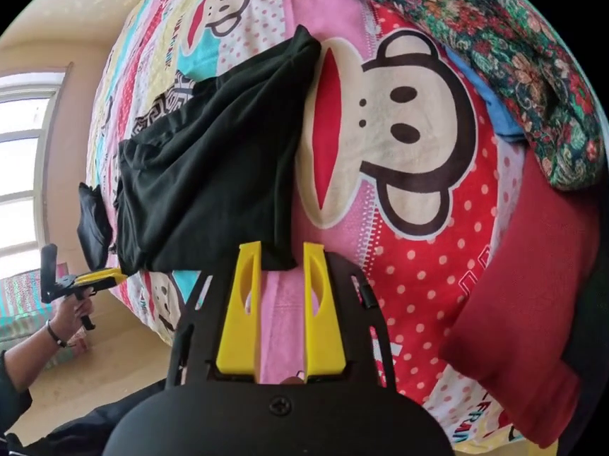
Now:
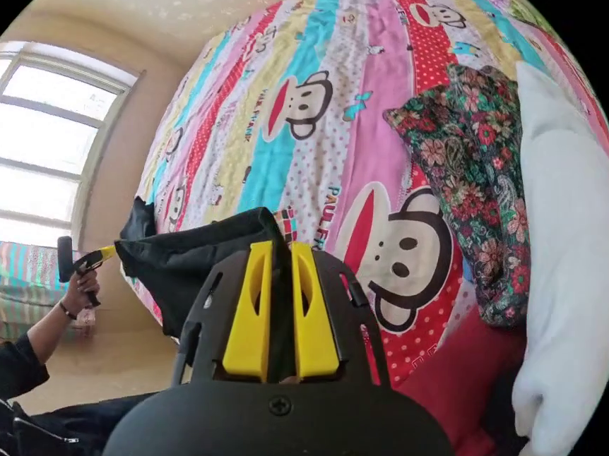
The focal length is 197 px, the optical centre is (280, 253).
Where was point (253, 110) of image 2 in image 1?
[172, 36]
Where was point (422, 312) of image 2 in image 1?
[458, 193]
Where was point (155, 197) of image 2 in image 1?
[99, 177]
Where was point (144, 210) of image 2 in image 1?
[90, 195]
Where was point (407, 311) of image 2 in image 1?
[434, 197]
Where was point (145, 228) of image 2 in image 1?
[93, 212]
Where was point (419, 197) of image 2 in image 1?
[396, 40]
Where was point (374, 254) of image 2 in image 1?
[356, 120]
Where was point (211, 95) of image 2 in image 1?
[134, 52]
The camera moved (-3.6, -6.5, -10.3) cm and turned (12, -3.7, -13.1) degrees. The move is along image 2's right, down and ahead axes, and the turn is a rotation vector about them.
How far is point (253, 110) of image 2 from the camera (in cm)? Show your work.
In image 1: (172, 36)
Lens distortion: too large to triangulate
Depth by eye ≈ 41.3 cm
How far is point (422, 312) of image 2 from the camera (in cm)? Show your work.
In image 1: (458, 193)
Lens distortion: too large to triangulate
Depth by eye ≈ 20.5 cm
